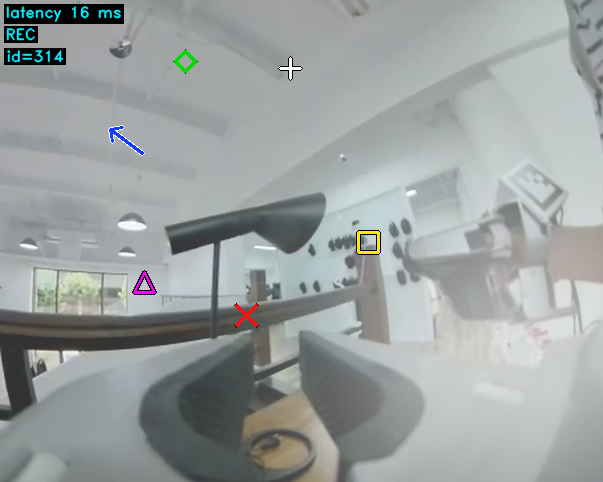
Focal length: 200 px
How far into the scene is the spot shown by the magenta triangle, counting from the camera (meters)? 5.66
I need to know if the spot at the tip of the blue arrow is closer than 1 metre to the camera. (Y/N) N.
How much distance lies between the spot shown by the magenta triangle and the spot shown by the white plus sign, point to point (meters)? 7.45
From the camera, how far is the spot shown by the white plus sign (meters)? 2.27
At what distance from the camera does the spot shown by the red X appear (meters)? 0.61
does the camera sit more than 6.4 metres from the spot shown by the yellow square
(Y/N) N.
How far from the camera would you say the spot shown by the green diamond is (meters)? 1.88
